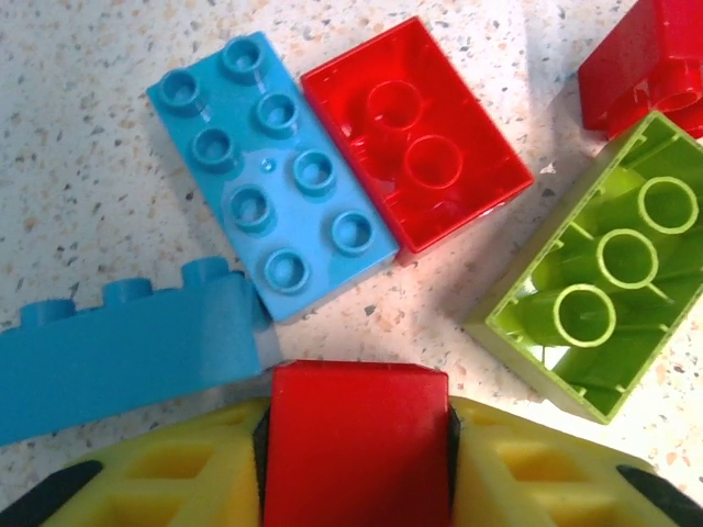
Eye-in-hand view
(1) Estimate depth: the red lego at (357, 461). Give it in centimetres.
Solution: 7.3 centimetres.
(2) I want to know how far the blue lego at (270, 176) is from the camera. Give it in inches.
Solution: 3.7 inches.
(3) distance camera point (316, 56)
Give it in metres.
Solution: 0.122 metres.
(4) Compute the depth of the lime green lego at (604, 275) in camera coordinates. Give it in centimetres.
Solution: 9.0 centimetres.
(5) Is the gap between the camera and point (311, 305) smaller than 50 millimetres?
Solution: No.
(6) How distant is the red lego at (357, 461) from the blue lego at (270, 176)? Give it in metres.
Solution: 0.060 metres.
